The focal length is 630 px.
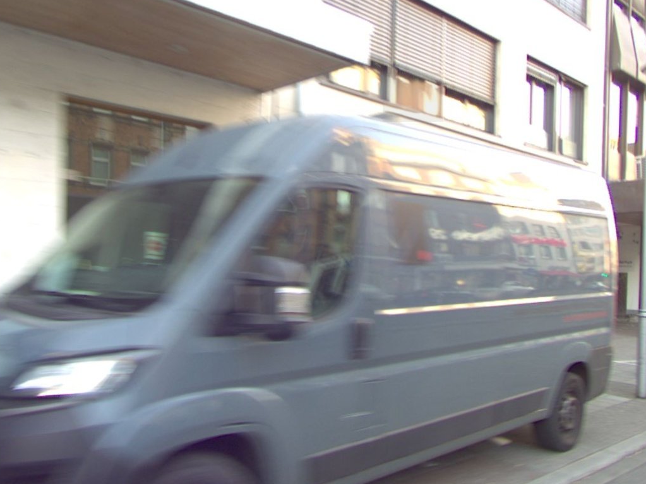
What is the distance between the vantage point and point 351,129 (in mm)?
3585

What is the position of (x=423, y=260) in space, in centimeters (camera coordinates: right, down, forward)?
(61, 11, 399)

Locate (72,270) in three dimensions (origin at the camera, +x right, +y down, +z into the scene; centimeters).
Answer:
(-143, 15, 343)

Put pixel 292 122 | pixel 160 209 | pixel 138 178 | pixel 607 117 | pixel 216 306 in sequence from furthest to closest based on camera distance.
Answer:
pixel 607 117 → pixel 138 178 → pixel 292 122 → pixel 160 209 → pixel 216 306

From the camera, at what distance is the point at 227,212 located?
3028 mm

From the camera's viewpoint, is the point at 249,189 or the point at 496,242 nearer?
the point at 249,189

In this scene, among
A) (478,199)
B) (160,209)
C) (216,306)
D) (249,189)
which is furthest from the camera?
(478,199)

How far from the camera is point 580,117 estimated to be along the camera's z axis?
1651 centimetres

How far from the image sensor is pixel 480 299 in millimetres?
4432

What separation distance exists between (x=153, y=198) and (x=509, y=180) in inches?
104

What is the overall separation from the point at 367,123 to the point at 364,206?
1.55 feet

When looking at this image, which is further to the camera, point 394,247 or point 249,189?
point 394,247

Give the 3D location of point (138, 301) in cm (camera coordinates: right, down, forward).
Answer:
(-85, 26, 281)

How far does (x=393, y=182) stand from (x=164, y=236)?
1.38 meters

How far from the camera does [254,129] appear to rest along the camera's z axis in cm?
377

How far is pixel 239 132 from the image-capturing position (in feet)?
12.6

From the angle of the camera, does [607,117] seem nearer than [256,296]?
No

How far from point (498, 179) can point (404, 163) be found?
1088 millimetres

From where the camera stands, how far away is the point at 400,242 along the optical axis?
3804 mm

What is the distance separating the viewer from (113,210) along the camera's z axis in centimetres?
381

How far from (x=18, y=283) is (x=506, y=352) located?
3398 mm

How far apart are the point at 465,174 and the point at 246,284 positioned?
210 centimetres

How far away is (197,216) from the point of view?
313 centimetres
